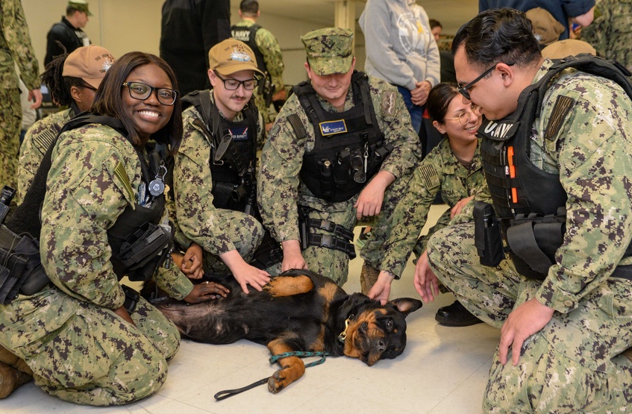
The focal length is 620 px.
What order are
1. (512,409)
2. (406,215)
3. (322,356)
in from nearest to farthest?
(512,409) < (322,356) < (406,215)

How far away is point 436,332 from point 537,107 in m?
1.41

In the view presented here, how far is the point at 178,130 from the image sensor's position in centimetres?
258

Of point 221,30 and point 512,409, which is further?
point 221,30

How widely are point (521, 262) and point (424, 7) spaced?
1293cm

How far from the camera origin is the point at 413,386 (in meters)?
2.46

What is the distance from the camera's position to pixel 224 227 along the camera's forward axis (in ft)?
10.5

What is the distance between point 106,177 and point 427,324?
181 centimetres

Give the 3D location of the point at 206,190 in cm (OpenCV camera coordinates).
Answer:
(-55, -8, 315)

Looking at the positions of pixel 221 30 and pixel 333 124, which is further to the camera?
pixel 221 30

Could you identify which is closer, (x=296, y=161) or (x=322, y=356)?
(x=322, y=356)

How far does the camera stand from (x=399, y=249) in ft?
10.3

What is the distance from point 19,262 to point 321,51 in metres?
1.82

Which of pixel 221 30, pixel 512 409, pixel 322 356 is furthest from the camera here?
pixel 221 30

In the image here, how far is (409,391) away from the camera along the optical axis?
241cm

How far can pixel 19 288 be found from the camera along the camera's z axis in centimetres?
222

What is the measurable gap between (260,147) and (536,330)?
2.37 metres

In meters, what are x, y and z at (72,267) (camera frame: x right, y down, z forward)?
(-0.83, 0.21, 2.14)

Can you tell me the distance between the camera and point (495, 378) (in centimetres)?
209

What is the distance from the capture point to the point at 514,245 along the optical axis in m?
2.11

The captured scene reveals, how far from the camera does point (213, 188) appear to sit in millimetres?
3392

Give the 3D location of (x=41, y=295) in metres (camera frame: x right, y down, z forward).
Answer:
(-0.98, 0.32, 2.24)

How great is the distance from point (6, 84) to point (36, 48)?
257 inches
